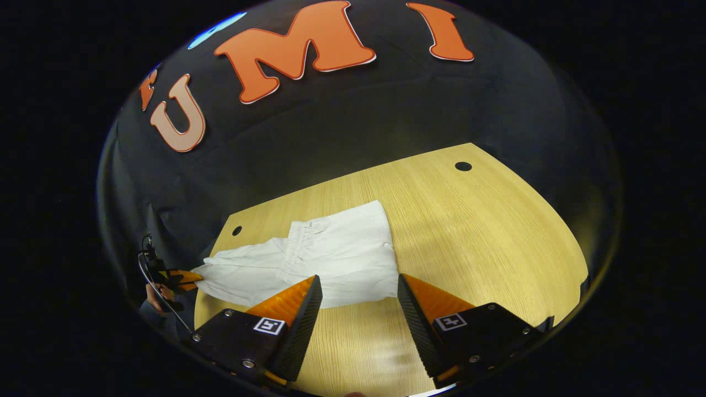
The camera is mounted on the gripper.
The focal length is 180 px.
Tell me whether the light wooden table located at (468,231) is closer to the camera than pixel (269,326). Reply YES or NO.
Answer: NO.
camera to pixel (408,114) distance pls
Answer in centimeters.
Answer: 43.6
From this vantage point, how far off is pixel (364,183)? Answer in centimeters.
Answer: 56.9
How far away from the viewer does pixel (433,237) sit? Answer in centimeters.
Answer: 33.5
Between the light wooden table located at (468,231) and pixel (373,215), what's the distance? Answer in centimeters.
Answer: 21.6
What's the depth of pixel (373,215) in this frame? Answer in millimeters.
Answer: 391
